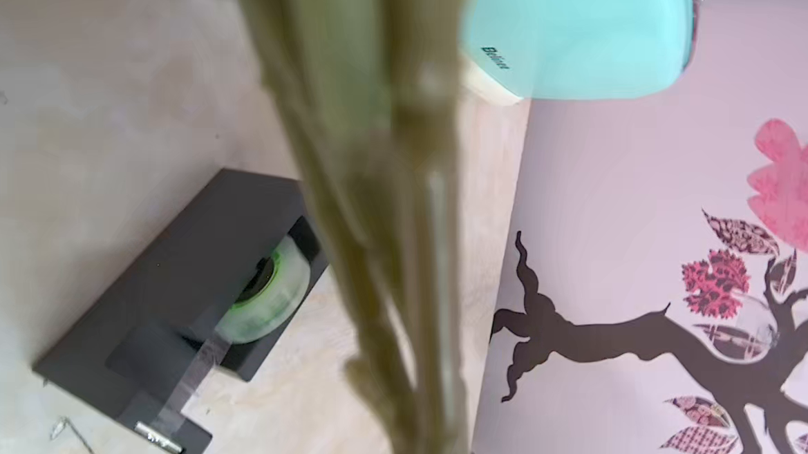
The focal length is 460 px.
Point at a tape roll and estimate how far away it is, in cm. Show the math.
Position in the image: (271, 296)
Edges: (249, 283), (293, 312)
Apparent size = sqrt((293 - 249)^2 + (312 - 283)^2) = 53 px
True size: about 2.1 cm
Depth = focal length * true size / apparent size = 460 * 2.1 / 53 = 18.2 cm
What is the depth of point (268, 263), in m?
0.200
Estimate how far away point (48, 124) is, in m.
0.170
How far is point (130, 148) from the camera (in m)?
0.196
